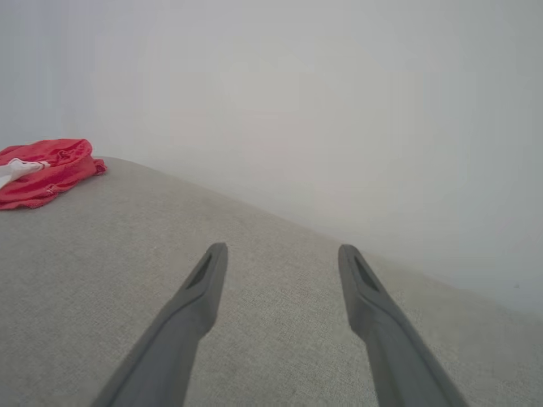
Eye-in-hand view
From the camera's viewpoint, the farther of the spot at (305, 388) and the spot at (453, 146) is the spot at (453, 146).
Weighing the spot at (12, 310) against the spot at (177, 23) for camera distance, the nearer is the spot at (12, 310).
The camera depth at the garment at (12, 174) is 39.5 cm.
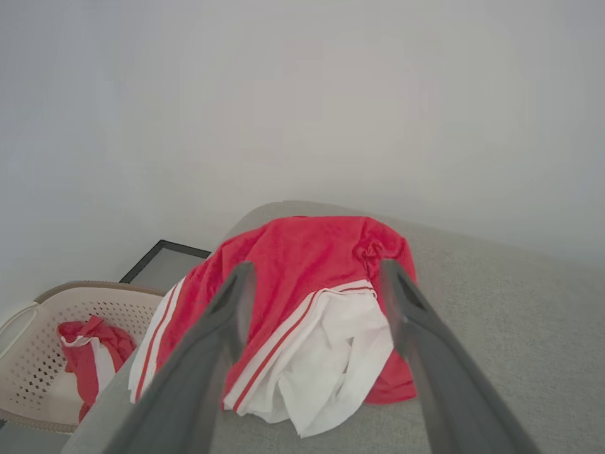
From the camera's viewpoint, the farther of the garment at (304, 252) and the spot at (253, 349) is the garment at (304, 252).
Weighing the spot at (150, 49) against the spot at (561, 132) for camera distance, the nearer is the spot at (561, 132).
The camera depth at the spot at (257, 255) is 32.1 cm.
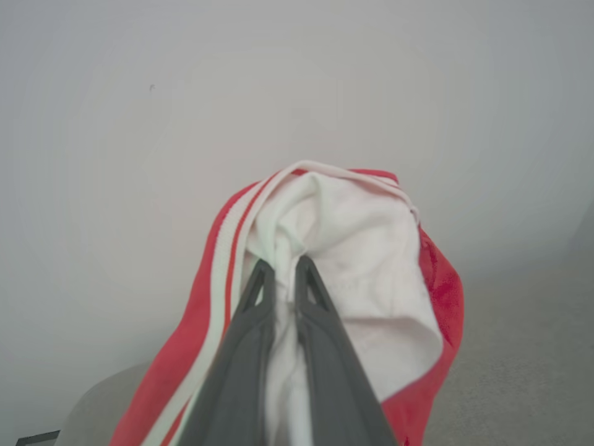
From the camera's viewpoint, the farther of the spot at (88, 96) and the spot at (448, 224) is the spot at (448, 224).
Weighing the spot at (246, 19) against the spot at (77, 331) for camera distance, the nearer is the spot at (246, 19).
The camera depth at the spot at (579, 257) is 63.8 cm.
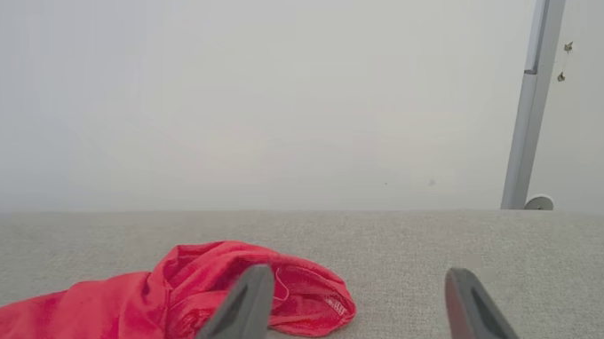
From the camera's viewpoint, the farther of the spot at (267, 13) and the spot at (514, 267) is the spot at (267, 13).
Weighing the spot at (13, 201) against the slim grey post at (539, 62) for camera distance, the nearer is the slim grey post at (539, 62).
The camera depth at the pale wall at (140, 62) is 58.2 cm.
